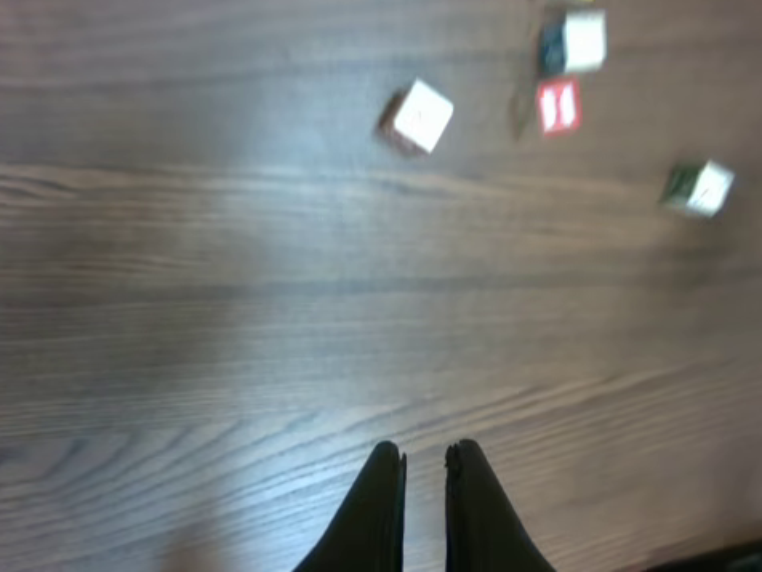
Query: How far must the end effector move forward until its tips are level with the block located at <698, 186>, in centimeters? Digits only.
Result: 32.2
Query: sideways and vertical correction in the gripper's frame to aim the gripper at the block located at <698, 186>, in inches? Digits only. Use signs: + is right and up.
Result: [+8.5, -1.4]
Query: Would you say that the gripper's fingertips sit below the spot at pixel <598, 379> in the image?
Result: yes
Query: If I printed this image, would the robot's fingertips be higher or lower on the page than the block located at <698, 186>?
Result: lower
